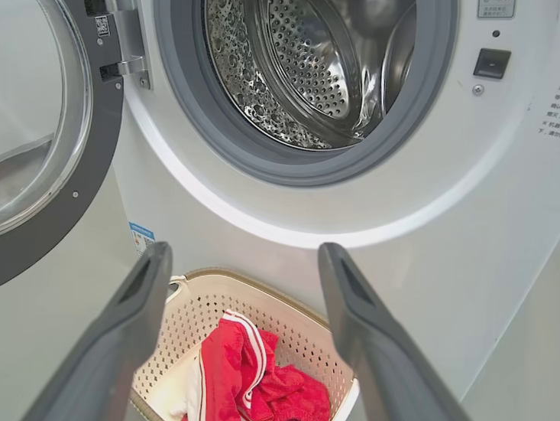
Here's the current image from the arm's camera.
Note to self: check how much farther pixel column 299, row 77 is from the camera than pixel column 227, row 322. Roughly is fine.
Around 10 inches.
In this picture, how far from the camera is the basket at column 201, row 304? Roughly is fine.
Around 22 inches.
Camera distance of pixel column 497, row 165? Roughly is fine.
Around 13 inches.
Compute the depth of pixel column 7, row 369 in camera coordinates. Roughly is fine.
Around 20 inches.
Tell me how far into the scene pixel column 197, row 138 sits, measured from the camera. Roughly is fine.
Around 19 inches.
Depth of pixel column 250, row 332 from the viewer? Roughly is fine.
Around 18 inches.
